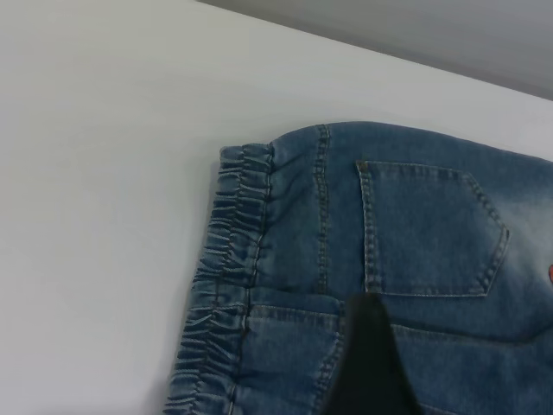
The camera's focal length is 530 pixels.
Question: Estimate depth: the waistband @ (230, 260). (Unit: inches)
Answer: Seen from the camera, the waistband @ (230, 260) lies at a depth of 15.2 in.

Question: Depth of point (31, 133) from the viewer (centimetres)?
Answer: Measured from the camera, point (31, 133) is 40.0 cm away.

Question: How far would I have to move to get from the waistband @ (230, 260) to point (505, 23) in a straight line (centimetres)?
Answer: The real-world distance between the waistband @ (230, 260) and point (505, 23) is approximately 38.7 cm.

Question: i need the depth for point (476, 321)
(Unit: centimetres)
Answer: The camera is separated from point (476, 321) by 43.3 cm.

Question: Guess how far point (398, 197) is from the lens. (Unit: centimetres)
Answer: Seen from the camera, point (398, 197) lies at a depth of 46.2 cm.

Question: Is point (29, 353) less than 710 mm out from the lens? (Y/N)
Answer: Y

